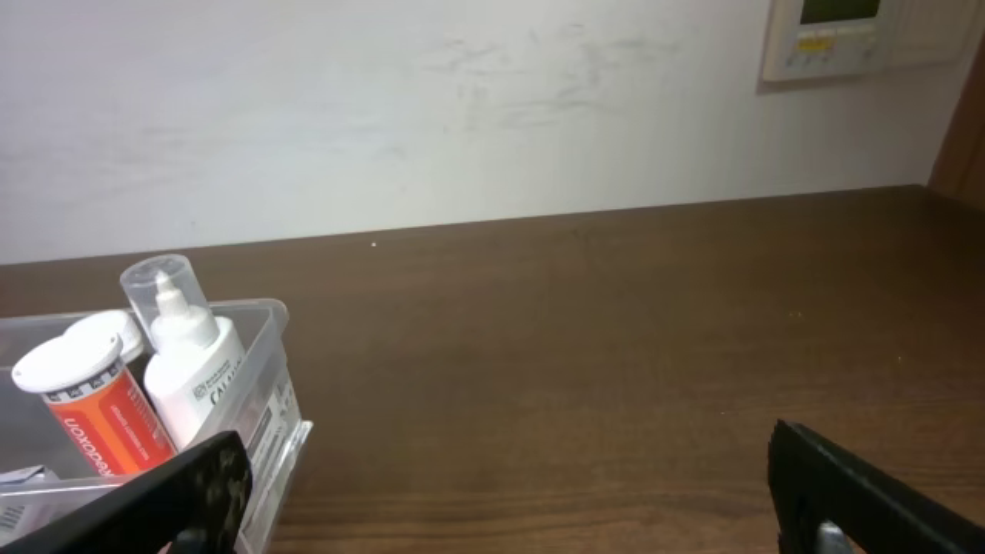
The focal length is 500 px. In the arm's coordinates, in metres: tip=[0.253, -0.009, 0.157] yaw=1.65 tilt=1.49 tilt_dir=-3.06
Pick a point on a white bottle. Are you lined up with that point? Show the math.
White bottle: at (188, 367)
Where the gripper would land if lowered straight down: below the picture
Gap right in the picture ≈ -0.154 m
Gap up in the picture ≈ 0.125 m
Picture right, in the arm's axes = (cos(yaw), sin(yaw)) = (cos(1.65), sin(1.65)) = (-0.079, 0.997)
Picture up, in the arm's axes = (-sin(yaw), cos(yaw)) = (-0.997, -0.079)
Move = gap right × picture right + gap up × picture up = -0.154 × (-0.079, 0.997) + 0.125 × (-0.997, -0.079) = (-0.112, -0.163) m
New position = tip + move = (0.253, -0.009) + (-0.112, -0.163) = (0.141, -0.172) m
Length of the move = √((-0.112)² + (-0.163)²) = 0.198 m
Lined up (within 0.02 m)? 0.198 ≥ 0.02, so no
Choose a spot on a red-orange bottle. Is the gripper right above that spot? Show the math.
Red-orange bottle: at (90, 402)
Where the gripper would land if lowered straight down: below the picture
Gap right in the picture ≈ -0.162 m
Gap up in the picture ≈ 0.079 m
Picture right, in the arm's axes = (cos(yaw), sin(yaw)) = (cos(1.65), sin(1.65)) = (-0.079, 0.997)
Picture up, in the arm's axes = (-sin(yaw), cos(yaw)) = (-0.997, -0.079)
Move = gap right × picture right + gap up × picture up = -0.162 × (-0.079, 0.997) + 0.079 × (-0.997, -0.079) = (-0.066, -0.168) m
New position = tip + move = (0.253, -0.009) + (-0.066, -0.168) = (0.187, -0.177) m
Length of the move = √((-0.066)² + (-0.168)²) = 0.180 m
Lined up (within 0.02 m)? 0.180 ≥ 0.02, so no
